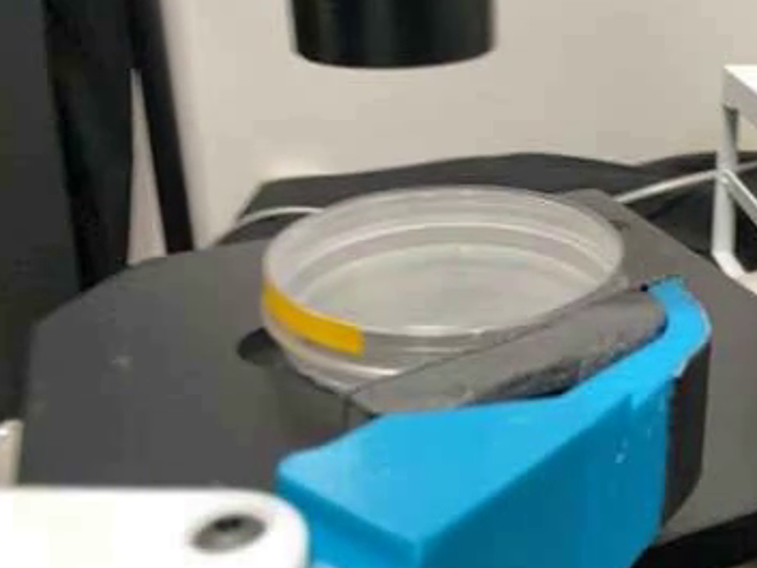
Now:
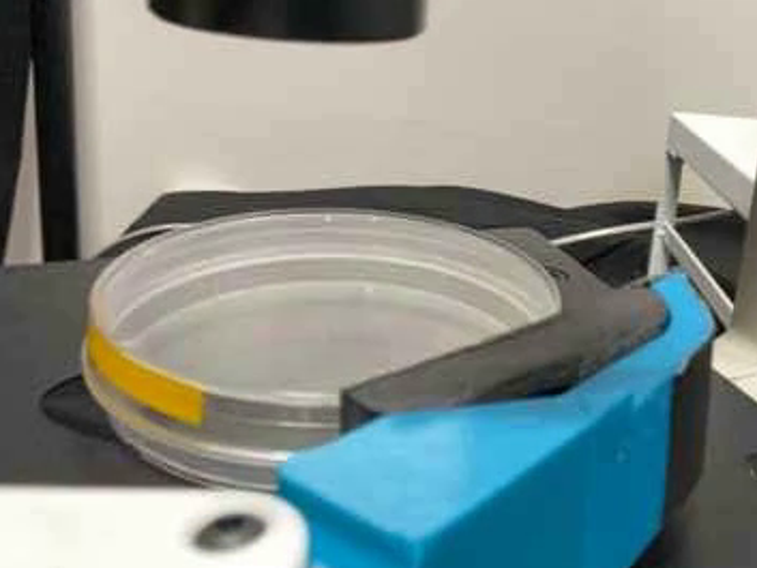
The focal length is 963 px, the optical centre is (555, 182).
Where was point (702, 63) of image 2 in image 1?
[755, 12]
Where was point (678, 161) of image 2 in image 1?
[734, 112]
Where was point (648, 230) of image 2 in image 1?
[711, 179]
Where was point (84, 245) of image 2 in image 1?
[196, 234]
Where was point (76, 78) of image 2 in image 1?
[174, 82]
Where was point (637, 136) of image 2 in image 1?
[696, 88]
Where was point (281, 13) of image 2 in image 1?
[388, 47]
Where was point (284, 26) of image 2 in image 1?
[394, 57]
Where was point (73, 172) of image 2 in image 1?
[181, 168]
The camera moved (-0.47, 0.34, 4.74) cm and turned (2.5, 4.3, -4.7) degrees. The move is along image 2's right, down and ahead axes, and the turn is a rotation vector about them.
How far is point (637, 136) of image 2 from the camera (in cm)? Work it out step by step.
Same point in image 1: (696, 88)
Lens distortion: small
Without the rotation = (696, 88) rotated by (-2.5, -4.3, 4.7) degrees = (628, 140)
Parallax in x = 628 - 637 = -9 px, too small to triangulate
Estimated depth ≈ 97.0 cm
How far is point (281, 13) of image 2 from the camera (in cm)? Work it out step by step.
Same point in image 1: (388, 47)
Lens distortion: small
Without the rotation = (388, 47) rotated by (-2.5, -4.3, 4.7) degrees = (324, 72)
Parallax in y = 72 - 13 = 59 px
Pixels from centre = 72 - 182 = -110 px
Depth = (focal length * move down - pixels from centre * move ahead) / parallax = (963 * 0.34 - (-110) * 4.74) / 59 = (327.42 - (-521.4)) / 59 = 848.82 / 59 = 14.4 cm
